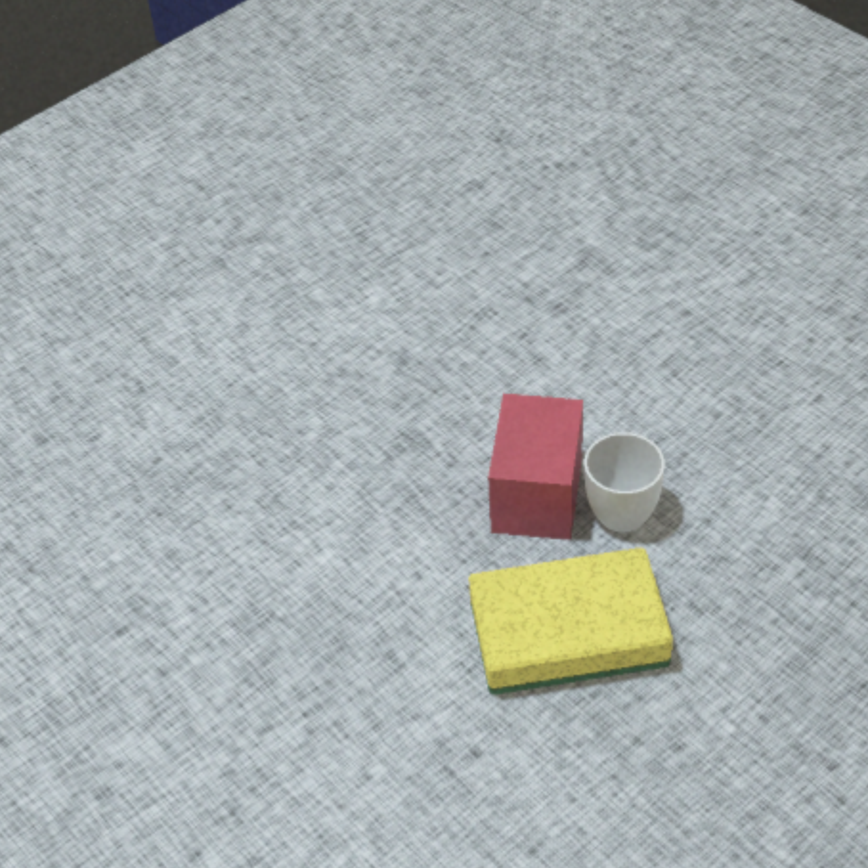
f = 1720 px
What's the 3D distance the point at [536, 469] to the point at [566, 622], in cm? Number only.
9
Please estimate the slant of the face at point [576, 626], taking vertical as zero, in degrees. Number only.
90
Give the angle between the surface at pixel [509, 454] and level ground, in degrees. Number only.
0
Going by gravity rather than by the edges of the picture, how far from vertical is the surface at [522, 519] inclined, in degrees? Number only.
0
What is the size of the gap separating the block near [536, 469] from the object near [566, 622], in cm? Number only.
3
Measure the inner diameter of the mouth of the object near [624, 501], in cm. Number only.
4
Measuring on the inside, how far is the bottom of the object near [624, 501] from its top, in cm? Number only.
4
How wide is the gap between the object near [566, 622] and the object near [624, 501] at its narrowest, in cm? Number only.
2
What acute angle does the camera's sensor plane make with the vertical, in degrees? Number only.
49
